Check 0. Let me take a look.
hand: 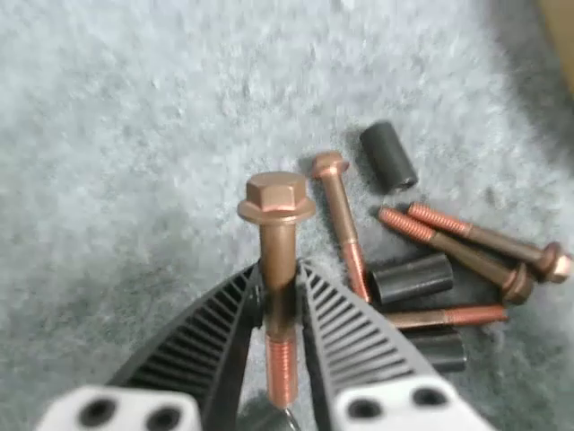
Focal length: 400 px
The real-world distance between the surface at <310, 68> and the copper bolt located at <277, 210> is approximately 14.8 cm.
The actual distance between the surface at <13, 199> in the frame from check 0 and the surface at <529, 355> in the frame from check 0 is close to 26.0 cm.
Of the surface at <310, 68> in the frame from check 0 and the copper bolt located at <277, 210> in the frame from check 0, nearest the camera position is the copper bolt located at <277, 210> in the frame from check 0.
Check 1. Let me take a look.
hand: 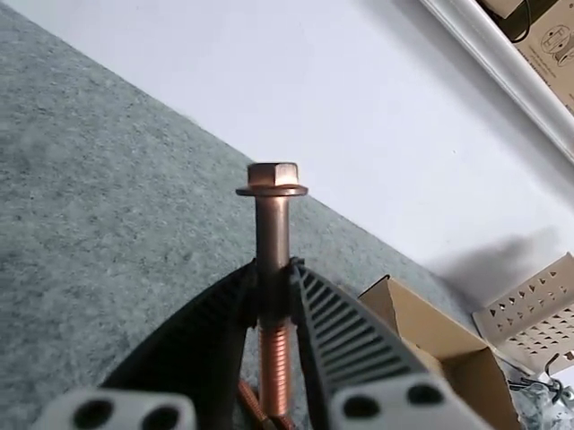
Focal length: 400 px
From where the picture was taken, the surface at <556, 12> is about 43.3 cm away.
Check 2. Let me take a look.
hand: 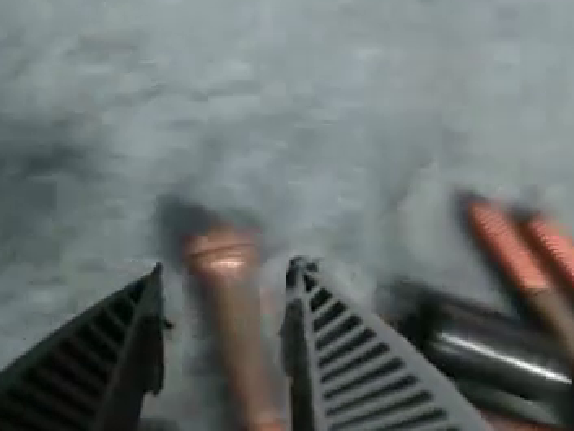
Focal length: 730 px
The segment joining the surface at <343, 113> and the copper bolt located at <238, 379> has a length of 7.8 cm.
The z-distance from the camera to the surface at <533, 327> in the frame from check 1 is 53.3 cm.
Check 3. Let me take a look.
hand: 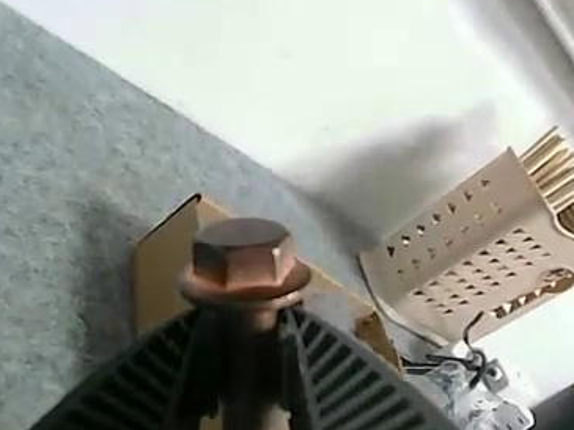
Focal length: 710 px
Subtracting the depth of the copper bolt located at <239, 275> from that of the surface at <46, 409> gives 14.2 cm.
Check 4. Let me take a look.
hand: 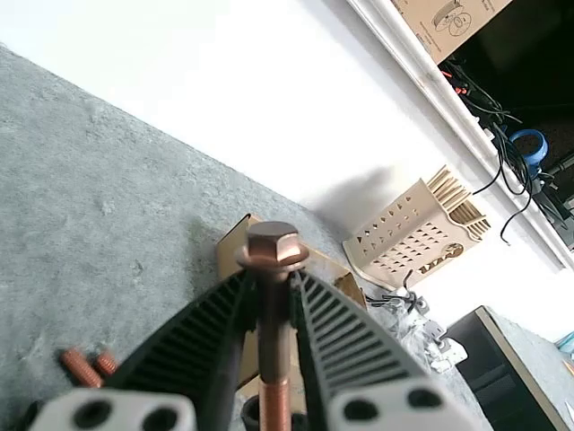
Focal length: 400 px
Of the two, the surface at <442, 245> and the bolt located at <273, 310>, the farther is the surface at <442, 245>.
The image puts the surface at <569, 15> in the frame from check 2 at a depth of 23.3 cm.
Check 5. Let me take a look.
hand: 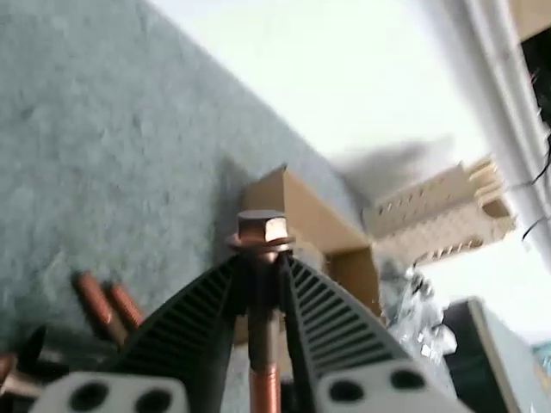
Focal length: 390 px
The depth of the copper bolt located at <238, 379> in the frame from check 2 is 17.5 cm.
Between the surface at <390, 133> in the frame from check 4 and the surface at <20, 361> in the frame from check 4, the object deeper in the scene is the surface at <390, 133> in the frame from check 4.
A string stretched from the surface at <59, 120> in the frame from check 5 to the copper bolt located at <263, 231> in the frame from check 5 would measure 18.1 cm.
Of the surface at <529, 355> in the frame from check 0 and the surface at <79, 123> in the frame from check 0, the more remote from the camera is the surface at <79, 123> in the frame from check 0.
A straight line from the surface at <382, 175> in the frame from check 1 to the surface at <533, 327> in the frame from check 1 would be 28.4 cm long.
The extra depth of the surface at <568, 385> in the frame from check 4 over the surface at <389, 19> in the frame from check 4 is 87.8 cm.
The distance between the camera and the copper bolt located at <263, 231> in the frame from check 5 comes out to 11.1 cm.
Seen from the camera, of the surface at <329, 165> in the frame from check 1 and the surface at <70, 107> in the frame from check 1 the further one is the surface at <329, 165> in the frame from check 1.
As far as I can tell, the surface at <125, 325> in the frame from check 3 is 31.5 cm from the camera.
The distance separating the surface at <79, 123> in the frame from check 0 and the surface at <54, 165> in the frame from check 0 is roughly 2.7 cm.
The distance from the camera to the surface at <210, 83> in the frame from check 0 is 22.5 cm.
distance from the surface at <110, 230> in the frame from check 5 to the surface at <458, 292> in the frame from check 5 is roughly 106.8 cm
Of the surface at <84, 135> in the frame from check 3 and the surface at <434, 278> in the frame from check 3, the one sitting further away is the surface at <434, 278> in the frame from check 3.
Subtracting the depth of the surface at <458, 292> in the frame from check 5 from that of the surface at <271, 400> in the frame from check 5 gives -96.2 cm.
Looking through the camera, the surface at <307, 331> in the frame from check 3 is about 11.2 cm away.
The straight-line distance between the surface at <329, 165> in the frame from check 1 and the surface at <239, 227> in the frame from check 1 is 17.5 cm.
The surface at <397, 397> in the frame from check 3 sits 9.7 cm from the camera.
